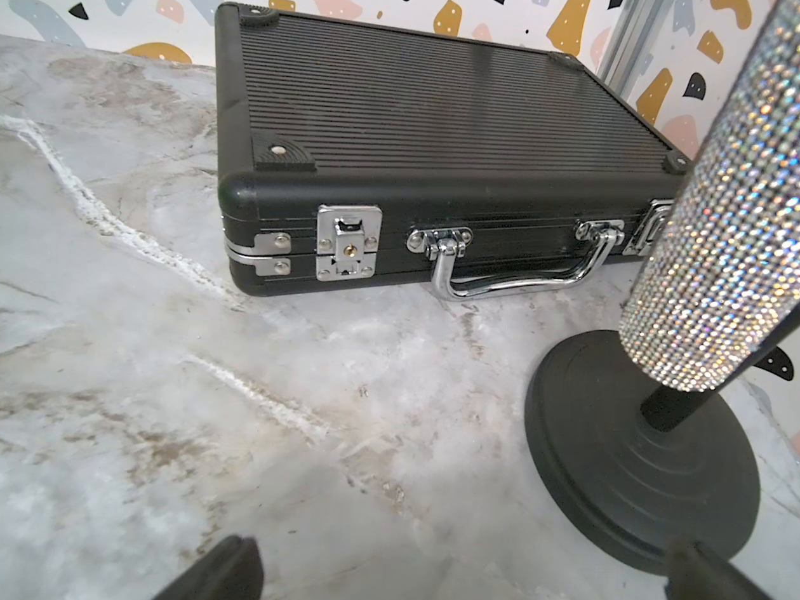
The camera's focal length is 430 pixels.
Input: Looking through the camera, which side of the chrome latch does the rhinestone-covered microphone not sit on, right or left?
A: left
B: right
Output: A
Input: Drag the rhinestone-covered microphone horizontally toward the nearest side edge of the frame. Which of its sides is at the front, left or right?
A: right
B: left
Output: A
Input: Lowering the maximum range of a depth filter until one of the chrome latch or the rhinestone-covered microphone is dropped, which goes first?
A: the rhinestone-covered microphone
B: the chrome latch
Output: B
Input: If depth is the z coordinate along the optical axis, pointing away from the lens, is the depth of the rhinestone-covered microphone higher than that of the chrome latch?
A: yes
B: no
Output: B
